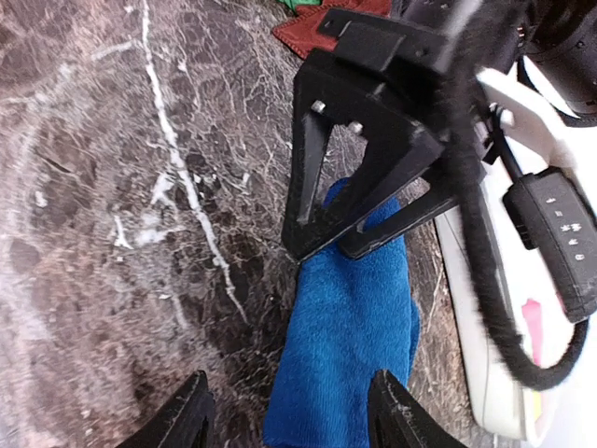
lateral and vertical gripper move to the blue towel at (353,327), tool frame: Right: 0.03 meters / down: 0.02 meters.
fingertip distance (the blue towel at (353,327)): 0.06 meters.
